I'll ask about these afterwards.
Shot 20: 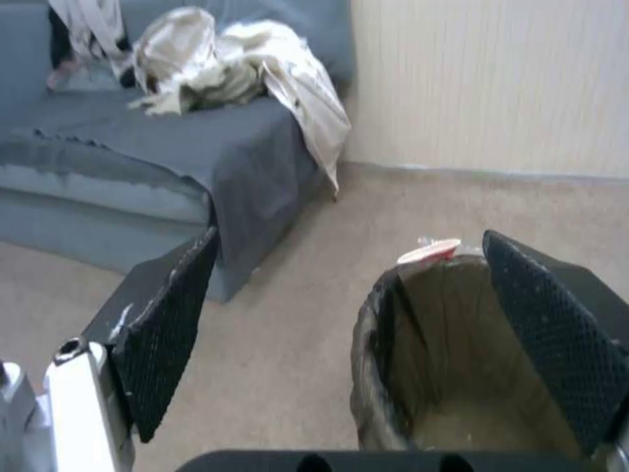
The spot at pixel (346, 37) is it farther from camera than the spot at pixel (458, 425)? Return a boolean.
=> True
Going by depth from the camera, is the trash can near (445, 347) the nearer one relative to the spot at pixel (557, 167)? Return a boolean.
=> True
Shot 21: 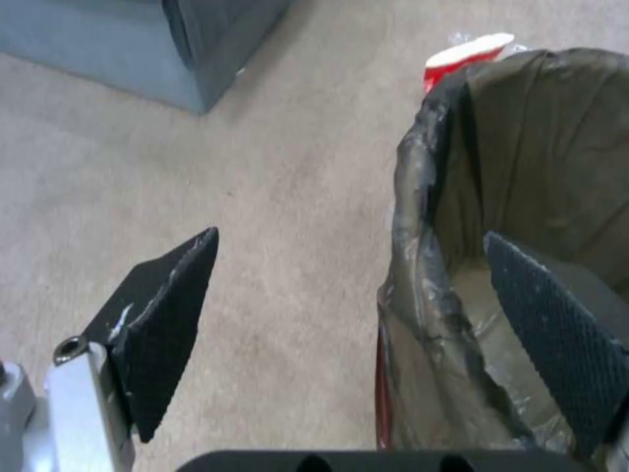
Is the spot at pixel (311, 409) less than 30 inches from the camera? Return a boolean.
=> True
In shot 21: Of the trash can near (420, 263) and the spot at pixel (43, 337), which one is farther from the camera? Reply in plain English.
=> The spot at pixel (43, 337) is farther.
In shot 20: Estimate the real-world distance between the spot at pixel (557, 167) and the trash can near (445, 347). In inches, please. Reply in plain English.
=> Roughly 38.1 inches.
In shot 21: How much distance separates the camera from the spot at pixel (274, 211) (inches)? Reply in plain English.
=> Maybe 19.0 inches.
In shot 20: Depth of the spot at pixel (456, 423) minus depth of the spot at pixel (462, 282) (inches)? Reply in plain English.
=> Around 3.1 inches, I think.
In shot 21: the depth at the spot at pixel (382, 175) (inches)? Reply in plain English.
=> Close to 20.1 inches.
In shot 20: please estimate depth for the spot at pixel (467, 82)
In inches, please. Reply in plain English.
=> 42.2 inches, roughly.
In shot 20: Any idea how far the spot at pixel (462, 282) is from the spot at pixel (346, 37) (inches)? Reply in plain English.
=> Estimated: 35.1 inches.
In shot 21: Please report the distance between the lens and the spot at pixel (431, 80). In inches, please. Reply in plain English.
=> About 20.9 inches.
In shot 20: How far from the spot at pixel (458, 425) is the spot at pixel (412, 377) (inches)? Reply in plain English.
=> I get 3.8 inches.
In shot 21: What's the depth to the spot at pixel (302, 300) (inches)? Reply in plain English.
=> Looks like 16.3 inches.
